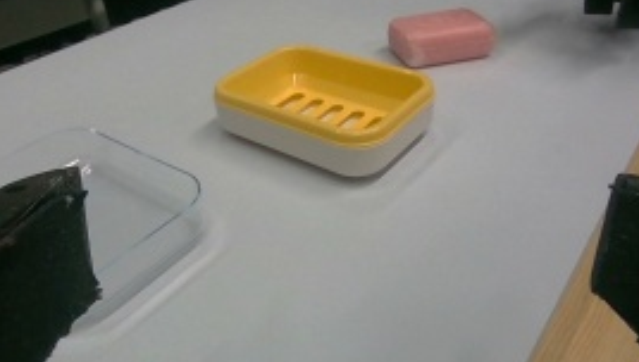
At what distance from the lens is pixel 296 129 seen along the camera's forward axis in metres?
0.306

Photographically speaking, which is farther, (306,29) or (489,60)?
(306,29)

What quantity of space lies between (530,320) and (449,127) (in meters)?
0.161

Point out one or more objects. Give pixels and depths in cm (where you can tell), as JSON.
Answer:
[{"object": "pink soap bar", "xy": [442, 36], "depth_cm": 42.0}, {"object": "clear plastic tray", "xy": [132, 210]}, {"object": "yellow soap dish", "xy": [325, 105], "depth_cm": 36.8}]

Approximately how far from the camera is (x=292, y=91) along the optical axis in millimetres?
388

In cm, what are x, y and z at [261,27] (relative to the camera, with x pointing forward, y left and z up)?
(53.5, 6.1, 16.0)

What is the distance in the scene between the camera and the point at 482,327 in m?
0.225

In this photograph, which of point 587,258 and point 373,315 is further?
point 587,258

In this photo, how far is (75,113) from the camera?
0.404 meters

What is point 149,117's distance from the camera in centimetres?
38.9

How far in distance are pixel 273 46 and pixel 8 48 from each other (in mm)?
1833

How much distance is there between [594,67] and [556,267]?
0.236m

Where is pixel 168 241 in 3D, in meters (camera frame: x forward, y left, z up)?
(0.275, 0.082, -0.033)

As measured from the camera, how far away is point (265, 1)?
1.995 ft

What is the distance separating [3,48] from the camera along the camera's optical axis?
183.9 cm

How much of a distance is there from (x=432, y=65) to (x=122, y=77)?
272 millimetres

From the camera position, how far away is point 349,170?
11.87 inches

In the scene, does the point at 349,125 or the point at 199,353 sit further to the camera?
the point at 349,125
